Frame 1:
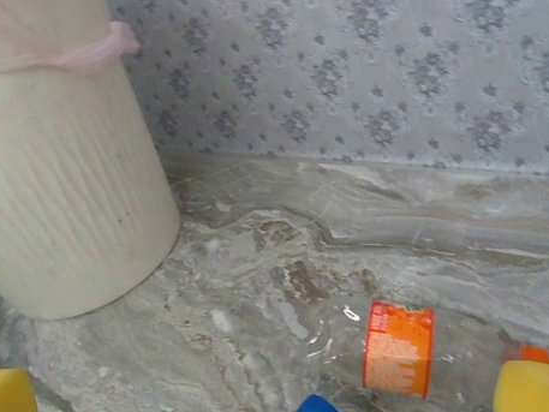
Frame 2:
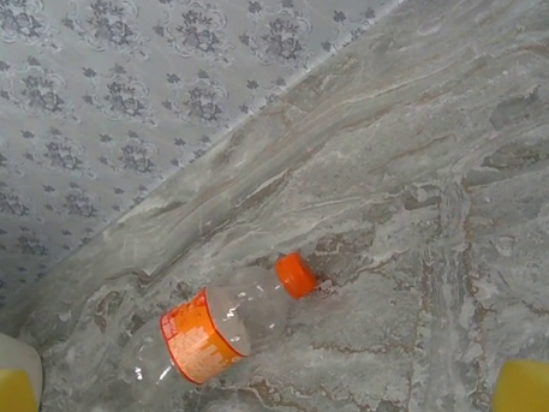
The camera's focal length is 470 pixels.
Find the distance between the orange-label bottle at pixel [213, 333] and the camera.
About 31.7 cm.
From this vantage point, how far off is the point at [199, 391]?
I'd estimate 36.2 cm.
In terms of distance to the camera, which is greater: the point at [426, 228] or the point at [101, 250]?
The more distant is the point at [101, 250].
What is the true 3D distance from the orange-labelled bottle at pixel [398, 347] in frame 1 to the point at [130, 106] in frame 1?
About 32.9 cm, straight-line.
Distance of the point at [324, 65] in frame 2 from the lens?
47.7 cm, roughly.
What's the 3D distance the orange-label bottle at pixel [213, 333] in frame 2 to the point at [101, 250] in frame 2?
approx 32.9 cm
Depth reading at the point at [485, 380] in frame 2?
Somewhere near 24.0 cm.
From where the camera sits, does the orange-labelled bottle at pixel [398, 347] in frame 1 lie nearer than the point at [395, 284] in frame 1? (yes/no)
yes
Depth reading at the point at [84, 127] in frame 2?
Its depth is about 53.5 cm.
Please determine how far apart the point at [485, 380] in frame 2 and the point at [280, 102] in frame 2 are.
Around 33.9 cm.
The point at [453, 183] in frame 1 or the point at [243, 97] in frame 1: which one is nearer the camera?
Looks like the point at [453, 183] in frame 1.
